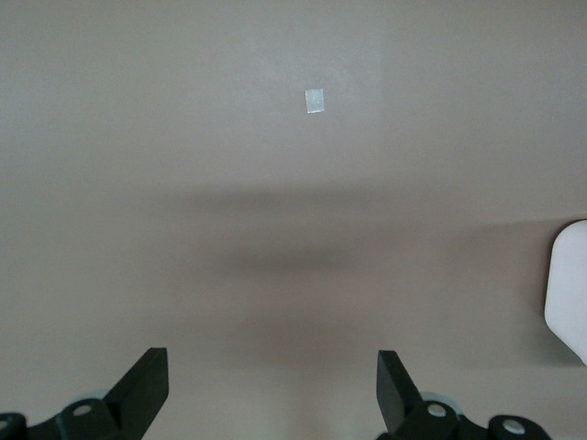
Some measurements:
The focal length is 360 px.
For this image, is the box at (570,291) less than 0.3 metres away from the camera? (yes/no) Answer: No
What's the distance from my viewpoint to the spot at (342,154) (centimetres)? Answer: Maybe 46.2 centimetres.
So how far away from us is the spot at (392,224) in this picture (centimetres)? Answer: About 49.6 centimetres from the camera.
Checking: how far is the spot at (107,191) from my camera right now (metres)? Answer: It's about 0.476 metres away.
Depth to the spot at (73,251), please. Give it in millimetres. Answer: 506 millimetres, roughly.
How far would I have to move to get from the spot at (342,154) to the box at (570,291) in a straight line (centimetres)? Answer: Looks like 35.9 centimetres.
